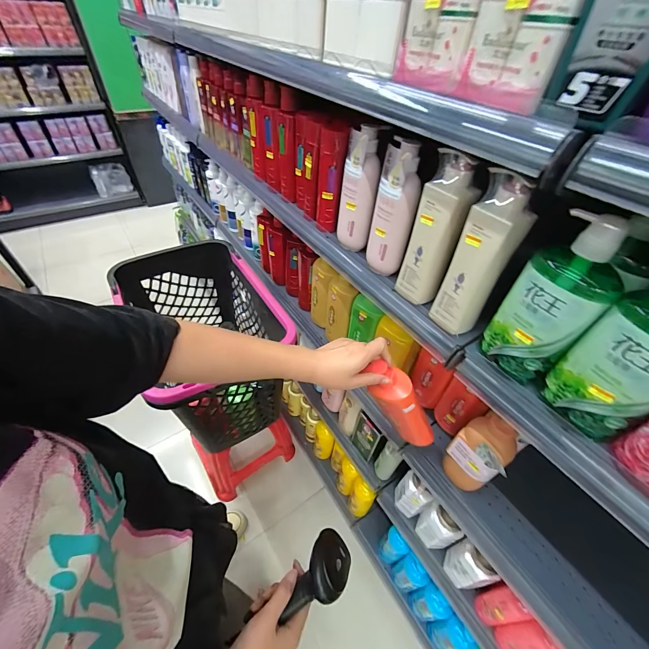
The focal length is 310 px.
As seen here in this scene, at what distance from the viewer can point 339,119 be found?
1.834 feet

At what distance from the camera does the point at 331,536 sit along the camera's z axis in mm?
468

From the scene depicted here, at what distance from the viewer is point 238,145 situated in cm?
95.5

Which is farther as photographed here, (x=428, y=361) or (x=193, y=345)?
(x=428, y=361)

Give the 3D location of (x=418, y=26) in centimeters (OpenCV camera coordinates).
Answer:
(10.5, -33.2, 34.5)

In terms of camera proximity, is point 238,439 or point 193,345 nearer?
point 193,345

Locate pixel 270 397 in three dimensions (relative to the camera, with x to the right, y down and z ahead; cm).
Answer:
(-16.6, 22.5, 95.4)

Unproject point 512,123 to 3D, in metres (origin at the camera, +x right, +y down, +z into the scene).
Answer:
(0.183, -0.196, 0.301)

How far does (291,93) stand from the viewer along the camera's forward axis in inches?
24.75

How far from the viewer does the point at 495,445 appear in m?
0.516

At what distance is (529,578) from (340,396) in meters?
0.601

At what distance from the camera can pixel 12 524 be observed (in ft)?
0.704

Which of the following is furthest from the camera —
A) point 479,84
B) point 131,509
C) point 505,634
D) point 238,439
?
point 238,439

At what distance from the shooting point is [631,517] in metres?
0.348

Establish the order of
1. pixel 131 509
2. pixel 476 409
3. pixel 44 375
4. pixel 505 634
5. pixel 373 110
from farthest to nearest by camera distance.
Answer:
pixel 505 634 → pixel 476 409 → pixel 373 110 → pixel 131 509 → pixel 44 375

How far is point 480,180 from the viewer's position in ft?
1.326

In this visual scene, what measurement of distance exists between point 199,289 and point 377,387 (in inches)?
32.92

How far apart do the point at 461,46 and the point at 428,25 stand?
5.1 cm

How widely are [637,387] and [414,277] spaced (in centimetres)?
28.8

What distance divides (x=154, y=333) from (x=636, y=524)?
588mm

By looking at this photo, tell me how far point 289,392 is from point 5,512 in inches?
44.03

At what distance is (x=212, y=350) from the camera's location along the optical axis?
415 mm

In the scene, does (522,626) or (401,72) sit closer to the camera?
(401,72)
